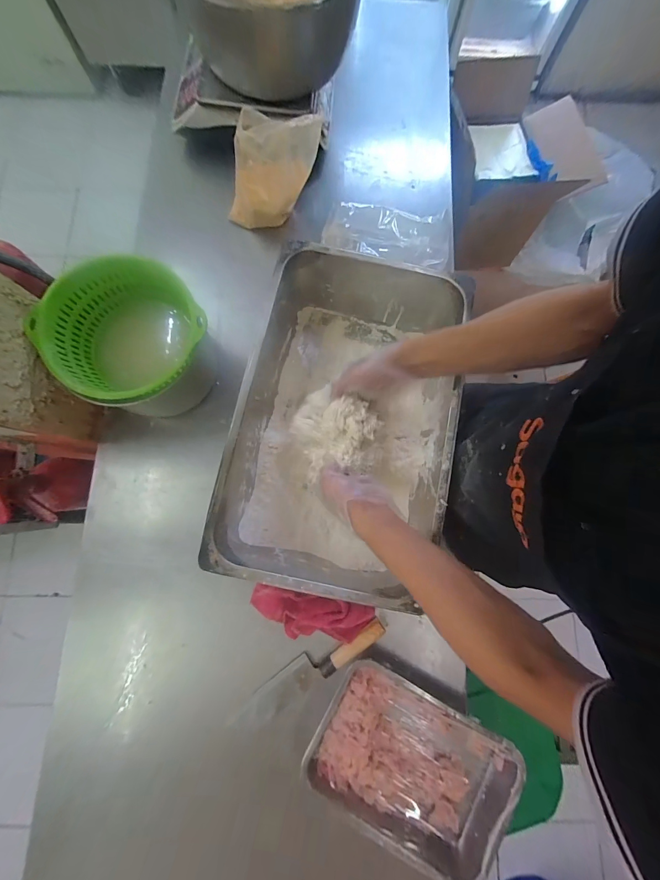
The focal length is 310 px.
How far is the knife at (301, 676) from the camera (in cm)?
53.5
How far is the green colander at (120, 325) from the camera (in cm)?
49.1
